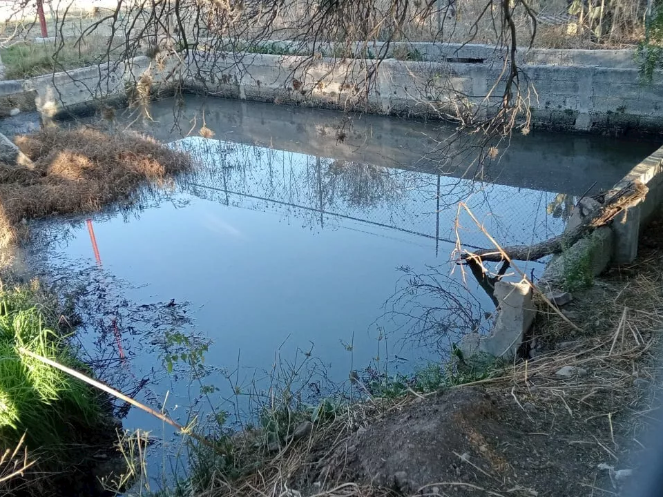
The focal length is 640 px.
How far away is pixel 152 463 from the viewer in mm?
4697

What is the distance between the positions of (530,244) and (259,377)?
11.8 feet

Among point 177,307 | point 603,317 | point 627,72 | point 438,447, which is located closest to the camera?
point 438,447

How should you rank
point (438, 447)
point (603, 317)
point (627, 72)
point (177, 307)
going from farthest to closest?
point (627, 72) > point (177, 307) > point (603, 317) > point (438, 447)

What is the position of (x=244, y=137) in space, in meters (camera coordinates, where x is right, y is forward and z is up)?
(-1.89, 14.04, 2.42)

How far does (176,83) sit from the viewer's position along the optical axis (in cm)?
394

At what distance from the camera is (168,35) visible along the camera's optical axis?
12.0 feet

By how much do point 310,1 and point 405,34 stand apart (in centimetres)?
87

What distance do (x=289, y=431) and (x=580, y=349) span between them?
1.92 metres

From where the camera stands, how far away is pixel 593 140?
12.2 meters

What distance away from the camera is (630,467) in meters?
2.53

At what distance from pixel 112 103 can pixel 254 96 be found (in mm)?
3505

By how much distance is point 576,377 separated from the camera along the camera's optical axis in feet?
12.0

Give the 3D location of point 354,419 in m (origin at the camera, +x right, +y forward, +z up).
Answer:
(0.13, 3.54, -0.94)

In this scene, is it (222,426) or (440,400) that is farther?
(222,426)

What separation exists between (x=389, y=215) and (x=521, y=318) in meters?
4.93

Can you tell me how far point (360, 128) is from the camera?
13.8 m

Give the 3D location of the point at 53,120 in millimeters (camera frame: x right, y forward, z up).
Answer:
(-6539, 15117, 3014)

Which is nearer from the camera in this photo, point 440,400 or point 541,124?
point 440,400

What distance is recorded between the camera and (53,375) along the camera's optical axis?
4.63 m

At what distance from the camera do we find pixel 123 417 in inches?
208

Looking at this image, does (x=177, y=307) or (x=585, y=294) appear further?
(x=177, y=307)

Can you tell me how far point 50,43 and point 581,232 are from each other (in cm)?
1743
